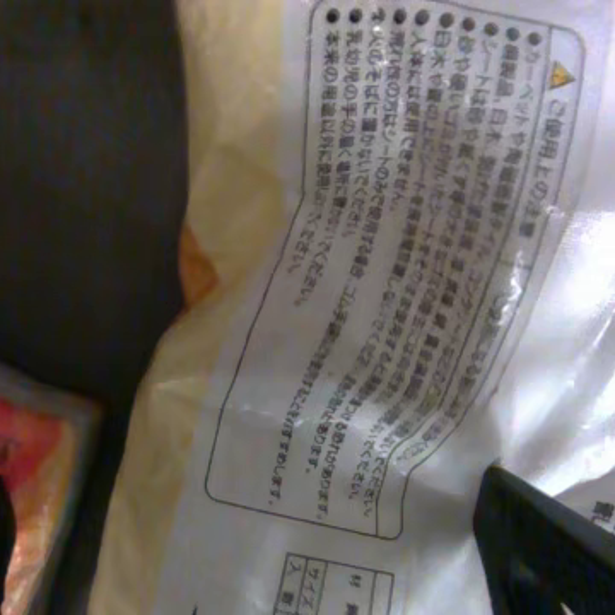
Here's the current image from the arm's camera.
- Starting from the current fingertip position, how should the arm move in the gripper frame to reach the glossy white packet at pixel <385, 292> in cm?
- 2.4 cm to the right, 3.4 cm up, 1.3 cm forward.
